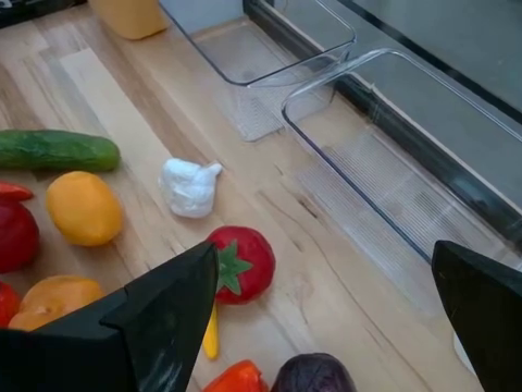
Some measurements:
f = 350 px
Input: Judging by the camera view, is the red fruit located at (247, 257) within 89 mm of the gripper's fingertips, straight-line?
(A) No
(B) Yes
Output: A
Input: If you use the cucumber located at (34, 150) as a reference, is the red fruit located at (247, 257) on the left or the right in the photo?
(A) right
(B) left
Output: A
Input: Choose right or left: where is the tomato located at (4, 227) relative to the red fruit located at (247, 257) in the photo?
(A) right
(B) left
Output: B
